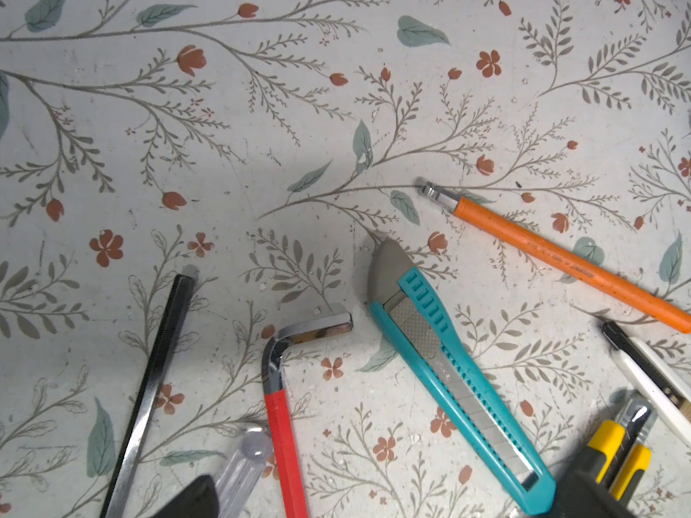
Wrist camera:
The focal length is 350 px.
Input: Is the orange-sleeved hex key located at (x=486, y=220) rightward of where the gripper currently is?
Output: Yes
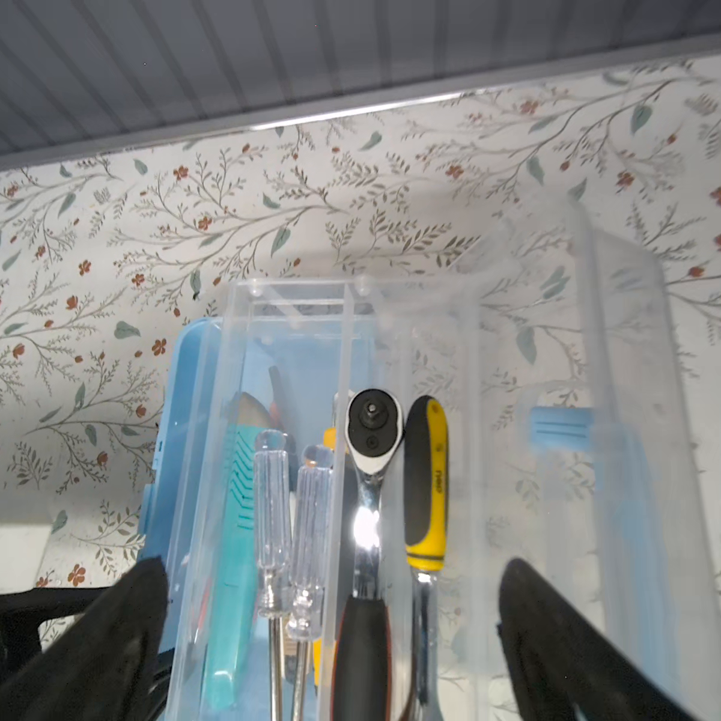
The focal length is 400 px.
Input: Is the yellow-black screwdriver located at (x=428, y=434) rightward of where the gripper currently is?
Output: Yes
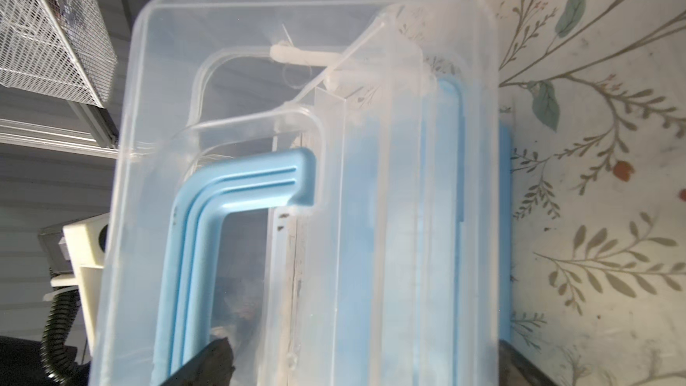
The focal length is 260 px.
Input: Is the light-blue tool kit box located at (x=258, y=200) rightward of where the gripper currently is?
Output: No
